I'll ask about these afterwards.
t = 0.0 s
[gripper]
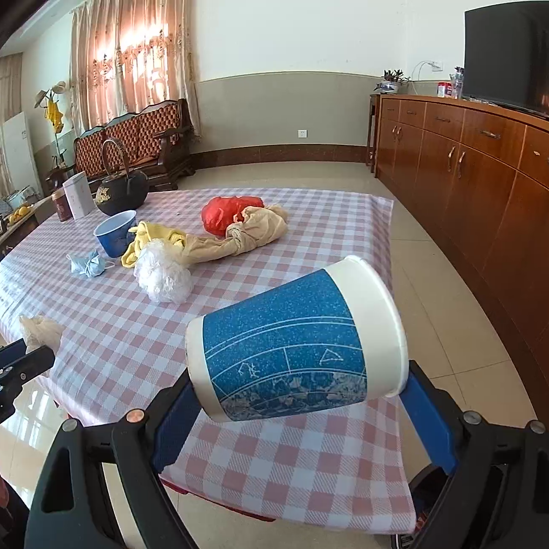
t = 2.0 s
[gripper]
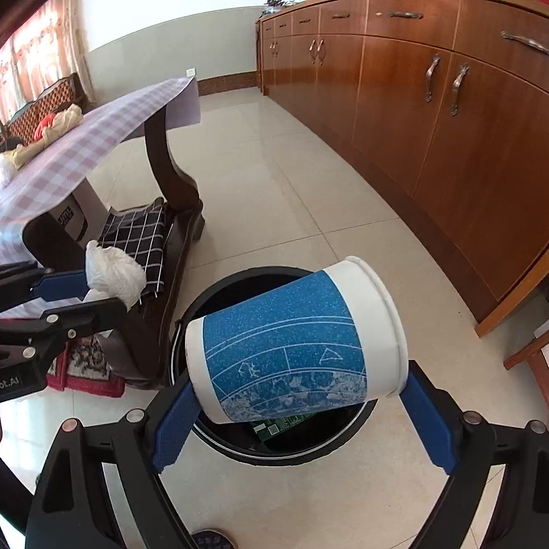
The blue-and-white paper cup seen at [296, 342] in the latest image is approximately 0.056 metres in width.
